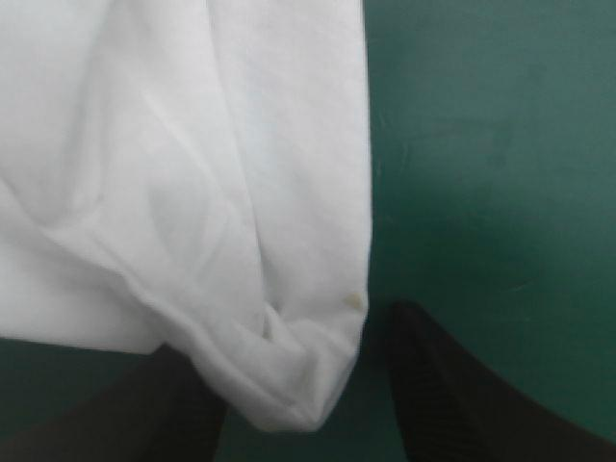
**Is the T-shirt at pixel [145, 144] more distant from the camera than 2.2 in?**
Yes.

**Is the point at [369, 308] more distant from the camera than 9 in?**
No.

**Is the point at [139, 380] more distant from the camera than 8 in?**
No.

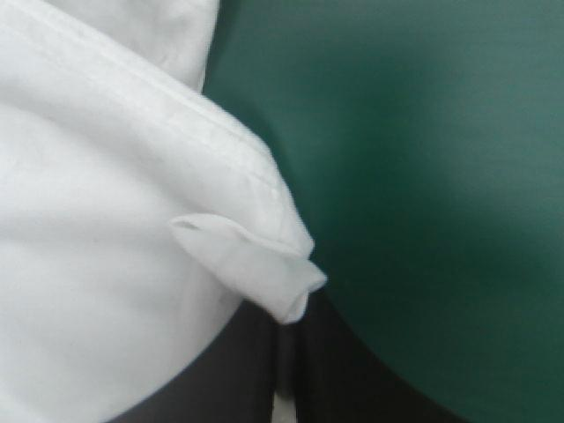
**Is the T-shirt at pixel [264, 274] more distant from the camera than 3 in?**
Yes.

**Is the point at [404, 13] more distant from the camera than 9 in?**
No.

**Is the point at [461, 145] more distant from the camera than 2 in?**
Yes.

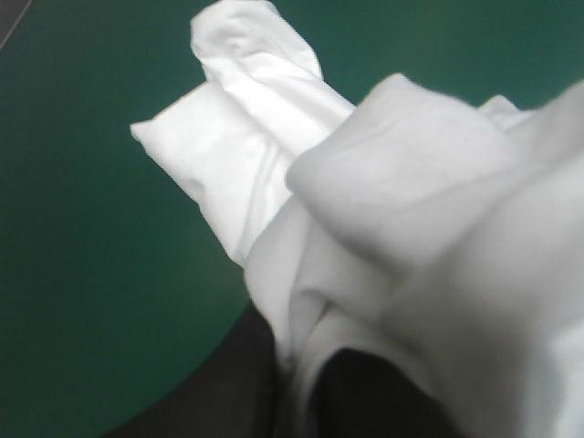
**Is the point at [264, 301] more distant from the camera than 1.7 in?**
Yes.

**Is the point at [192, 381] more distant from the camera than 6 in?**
No.

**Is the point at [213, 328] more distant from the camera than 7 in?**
Yes.

